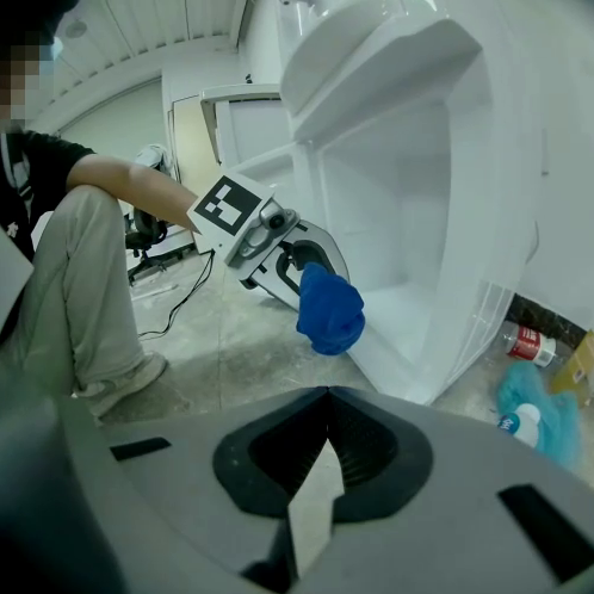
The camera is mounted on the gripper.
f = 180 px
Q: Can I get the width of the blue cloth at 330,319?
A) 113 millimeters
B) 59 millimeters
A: B
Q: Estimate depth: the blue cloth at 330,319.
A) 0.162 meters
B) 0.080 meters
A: A
